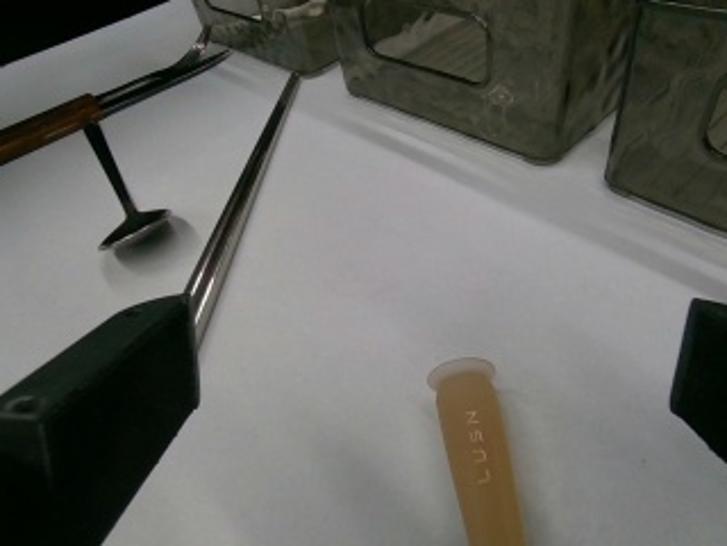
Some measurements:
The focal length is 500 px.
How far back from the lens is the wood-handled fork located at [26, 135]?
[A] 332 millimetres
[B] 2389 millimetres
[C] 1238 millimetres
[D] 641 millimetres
A
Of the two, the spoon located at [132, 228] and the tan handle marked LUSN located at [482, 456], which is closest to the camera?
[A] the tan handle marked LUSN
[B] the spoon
A
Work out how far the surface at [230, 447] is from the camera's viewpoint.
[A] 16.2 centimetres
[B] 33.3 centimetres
A
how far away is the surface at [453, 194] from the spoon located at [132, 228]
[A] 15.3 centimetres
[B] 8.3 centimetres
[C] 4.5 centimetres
A
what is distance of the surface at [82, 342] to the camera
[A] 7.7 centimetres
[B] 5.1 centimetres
A
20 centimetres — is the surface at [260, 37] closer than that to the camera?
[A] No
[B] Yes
A
